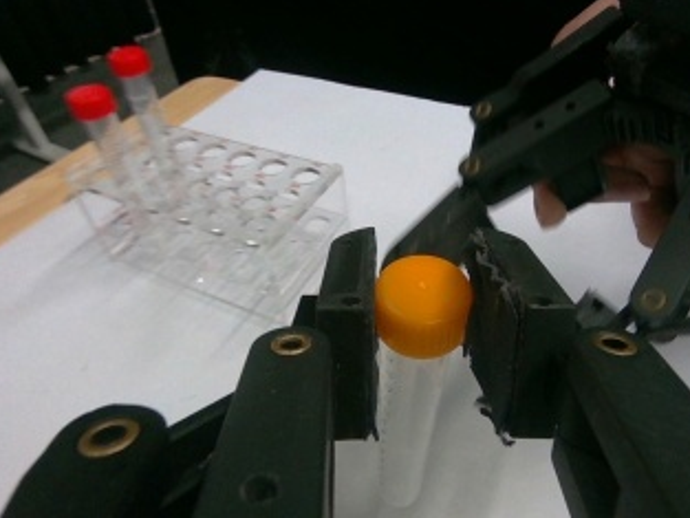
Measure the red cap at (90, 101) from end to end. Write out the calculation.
Physical span ≈ 2.2 cm
Edges: (68, 109), (110, 95)
Apparent span = √((110 − 68)² + (109 − 95)²) = 44 px
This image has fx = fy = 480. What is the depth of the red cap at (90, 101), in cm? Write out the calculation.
Distance from the camera = focal length × physical span ÷ apparent span = 480 × 2.2 ÷ 44 = 24.0 cm
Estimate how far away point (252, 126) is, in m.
0.475
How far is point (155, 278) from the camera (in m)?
0.327
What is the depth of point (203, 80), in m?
0.603
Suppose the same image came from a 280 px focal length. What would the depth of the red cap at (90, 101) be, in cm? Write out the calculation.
Distance from the camera = focal length × physical span ÷ apparent span = 280 × 2.2 ÷ 44 = 14.0 cm
